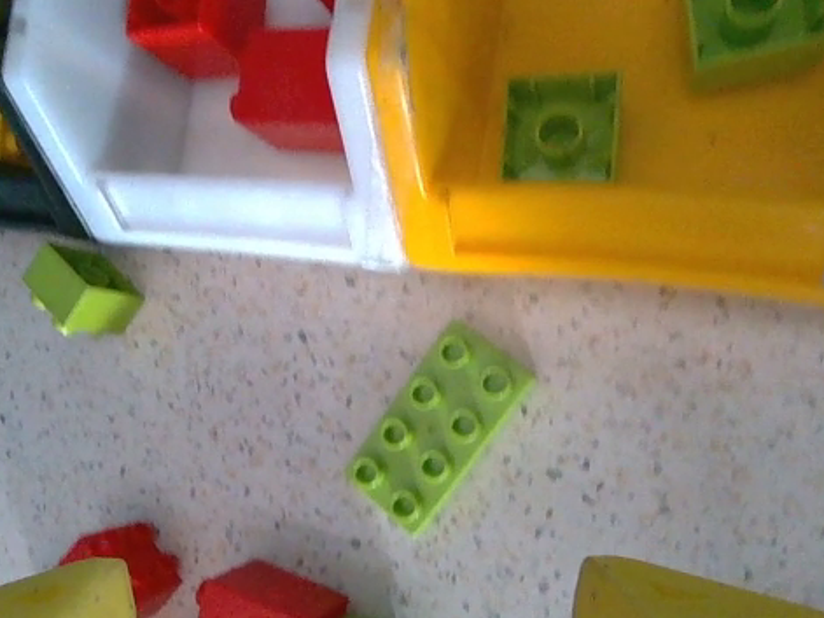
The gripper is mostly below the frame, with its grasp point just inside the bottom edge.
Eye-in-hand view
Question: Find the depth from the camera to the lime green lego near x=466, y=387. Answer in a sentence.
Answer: The lime green lego near x=466, y=387 has a depth from the camera of 212 mm.

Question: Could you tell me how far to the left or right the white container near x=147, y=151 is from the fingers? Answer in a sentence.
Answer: The arm's lateral step to align the jaws with the white container near x=147, y=151 is 75 mm to the left.

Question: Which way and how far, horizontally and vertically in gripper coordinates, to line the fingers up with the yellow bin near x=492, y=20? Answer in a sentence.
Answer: The alignment correction needed for the yellow bin near x=492, y=20 in the gripper's own frame is 45 mm to the right and 67 mm up.

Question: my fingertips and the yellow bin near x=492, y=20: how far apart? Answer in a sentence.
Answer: The separation between the fingertips and the yellow bin near x=492, y=20 measures 184 mm.

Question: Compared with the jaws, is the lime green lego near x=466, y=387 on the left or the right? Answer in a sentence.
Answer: Measured against the claw, the lime green lego near x=466, y=387 lies right.

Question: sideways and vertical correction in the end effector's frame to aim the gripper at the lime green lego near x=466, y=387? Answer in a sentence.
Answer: Aligning the claw with the lime green lego near x=466, y=387 in the gripper frame takes 36 mm to the right and 35 mm down.

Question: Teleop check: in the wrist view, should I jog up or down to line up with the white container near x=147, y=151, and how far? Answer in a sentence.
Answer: In the gripper's own frame, the white container near x=147, y=151's up/down displacement from the approach line is 22 mm up.

